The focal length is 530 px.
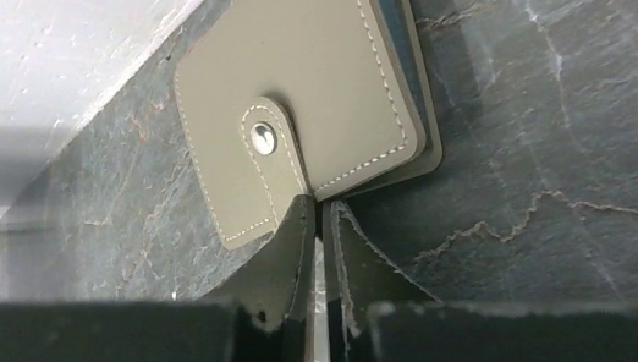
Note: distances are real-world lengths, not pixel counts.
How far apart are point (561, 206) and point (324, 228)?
5.2 centimetres

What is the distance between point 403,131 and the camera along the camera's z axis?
0.386 feet

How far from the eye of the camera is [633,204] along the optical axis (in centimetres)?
9.6

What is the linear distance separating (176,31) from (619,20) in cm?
20.3

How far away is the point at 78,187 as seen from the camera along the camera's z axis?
0.38m

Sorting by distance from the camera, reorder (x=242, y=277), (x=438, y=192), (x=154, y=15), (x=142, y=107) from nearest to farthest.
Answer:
(x=242, y=277)
(x=438, y=192)
(x=154, y=15)
(x=142, y=107)

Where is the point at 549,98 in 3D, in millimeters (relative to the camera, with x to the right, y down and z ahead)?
(48, -17, 108)

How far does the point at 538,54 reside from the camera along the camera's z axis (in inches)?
4.33

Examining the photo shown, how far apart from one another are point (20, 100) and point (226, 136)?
22.5 centimetres

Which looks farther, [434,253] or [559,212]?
[434,253]

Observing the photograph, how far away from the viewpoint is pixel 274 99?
0.15 metres

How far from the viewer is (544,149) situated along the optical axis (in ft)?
0.36

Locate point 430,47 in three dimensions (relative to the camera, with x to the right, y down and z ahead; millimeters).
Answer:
(29, -34, 132)

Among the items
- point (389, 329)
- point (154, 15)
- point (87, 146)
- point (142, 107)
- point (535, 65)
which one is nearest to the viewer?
point (389, 329)

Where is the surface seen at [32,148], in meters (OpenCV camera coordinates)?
(-0.228, -0.026, 0.420)

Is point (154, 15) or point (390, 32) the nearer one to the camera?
point (390, 32)

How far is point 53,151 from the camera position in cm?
43.4

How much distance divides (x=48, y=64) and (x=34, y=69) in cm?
1.1

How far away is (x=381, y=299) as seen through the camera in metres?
0.08

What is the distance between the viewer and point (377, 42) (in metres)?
0.12

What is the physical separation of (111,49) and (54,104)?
0.302 ft

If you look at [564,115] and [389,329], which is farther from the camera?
[564,115]

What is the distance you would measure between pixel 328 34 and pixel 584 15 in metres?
0.06
